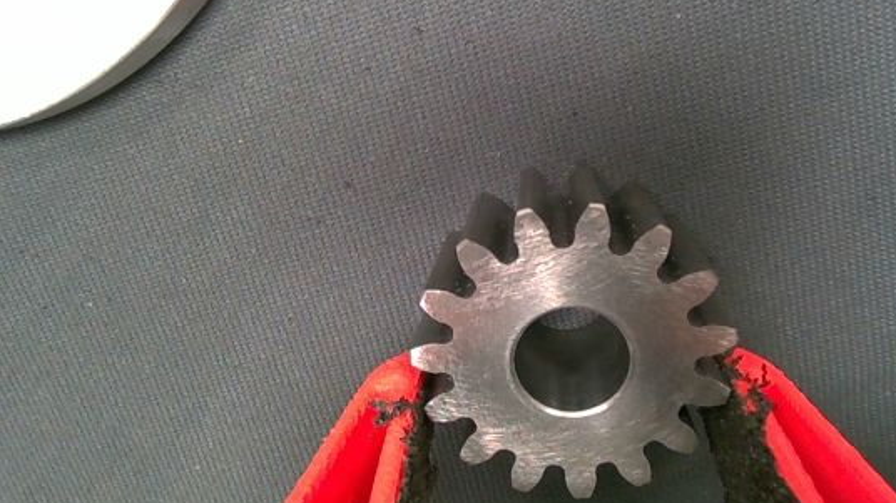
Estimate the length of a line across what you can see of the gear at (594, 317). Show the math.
True size ≈ 3.1 cm
Edges: (472, 418), (666, 259)
Size in the image = √((666 - 472)² + (418 - 259)²) = 251 px
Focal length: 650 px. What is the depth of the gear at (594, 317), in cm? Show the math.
Distance = focal length × true size / size in the image = 650 × 3.1 / 251 = 8.0 cm
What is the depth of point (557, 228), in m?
0.081
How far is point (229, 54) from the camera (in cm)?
9.8
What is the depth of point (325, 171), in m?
0.102
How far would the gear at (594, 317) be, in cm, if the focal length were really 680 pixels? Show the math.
Distance = focal length × true size / size in the image = 680 × 3.1 / 251 = 8.4 cm
